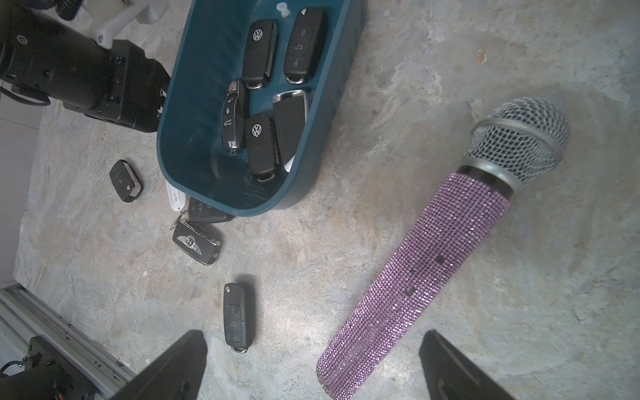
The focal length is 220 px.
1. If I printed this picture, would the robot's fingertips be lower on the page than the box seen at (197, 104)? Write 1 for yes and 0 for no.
1
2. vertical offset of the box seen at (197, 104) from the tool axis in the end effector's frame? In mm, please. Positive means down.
-74
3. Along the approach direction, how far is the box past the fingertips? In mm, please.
215
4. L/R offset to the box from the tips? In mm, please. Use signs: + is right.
-132
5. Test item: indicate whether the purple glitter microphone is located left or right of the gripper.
right
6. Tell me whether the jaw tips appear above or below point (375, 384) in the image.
above
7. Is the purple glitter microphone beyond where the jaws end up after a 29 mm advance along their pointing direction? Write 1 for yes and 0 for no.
1
